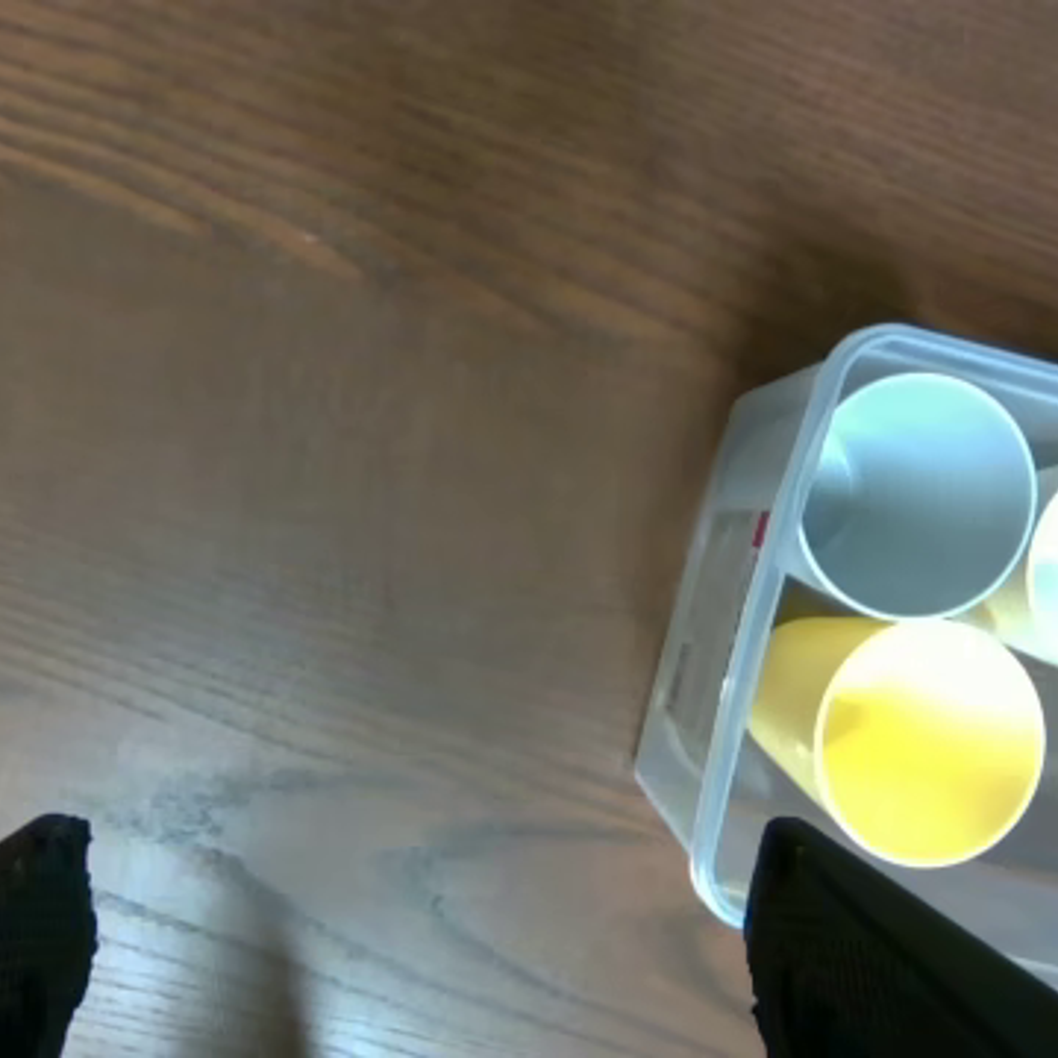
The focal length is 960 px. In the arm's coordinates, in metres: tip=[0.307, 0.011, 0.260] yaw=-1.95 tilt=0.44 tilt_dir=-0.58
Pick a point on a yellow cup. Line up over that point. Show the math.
Yellow cup: pixel (900, 724)
Going straight down, the gripper lands at: (335, 598)
Offset right in the image ≈ 0.190 m
Offset up in the image ≈ -0.036 m
Image right, in the arm's axes = (cos(yaw), sin(yaw)) = (cos(-1.95), sin(-1.95)) = (-0.370, -0.929)
Image up, in the arm's axes = (-sin(yaw), cos(yaw)) = (0.929, -0.370)
Move = offset right × image right + offset up × image up = 0.190 × (-0.370, -0.929) + (-0.036) × (0.929, -0.370) = (-0.104, -0.163) m
Goal = tip + move = (0.307, 0.011) + (-0.104, -0.163) = (0.203, -0.152) m
Distance to move = √((-0.104)² + (-0.163)²) = 0.193 m
Already lined up (within 0.02 m)? 0.193 ≥ 0.02, so no
